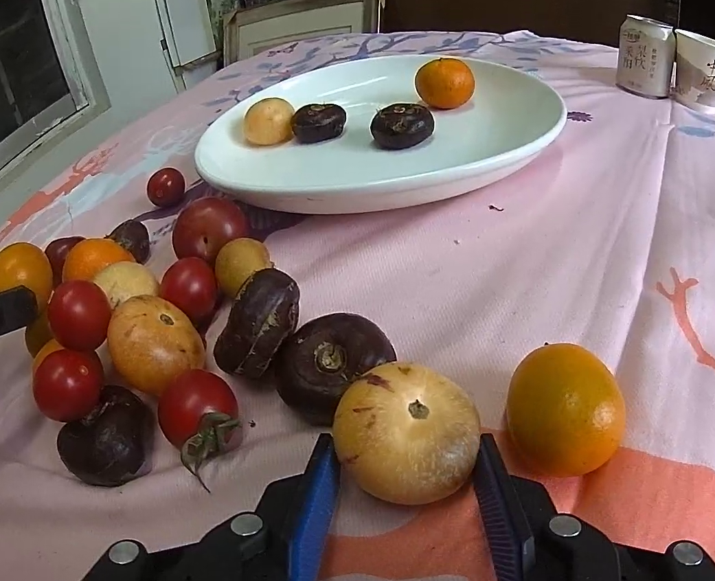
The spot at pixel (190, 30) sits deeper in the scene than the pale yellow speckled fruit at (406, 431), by 1208 mm.
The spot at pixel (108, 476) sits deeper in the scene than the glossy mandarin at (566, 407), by 22 mm.
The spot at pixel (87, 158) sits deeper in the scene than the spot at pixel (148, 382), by 305 mm.
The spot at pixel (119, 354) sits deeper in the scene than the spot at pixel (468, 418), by 35 mm.
